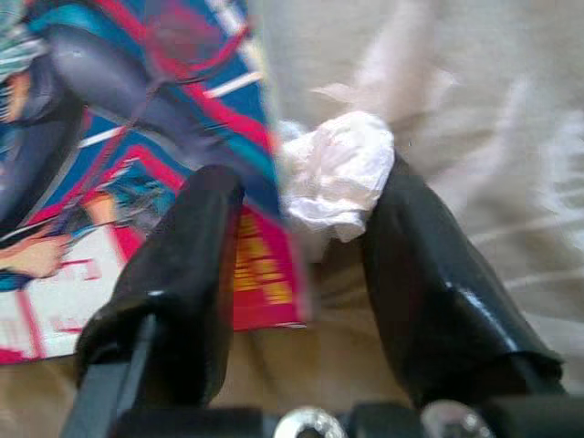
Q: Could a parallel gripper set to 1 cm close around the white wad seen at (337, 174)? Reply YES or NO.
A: NO
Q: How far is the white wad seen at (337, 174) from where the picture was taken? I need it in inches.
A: 3.1 in
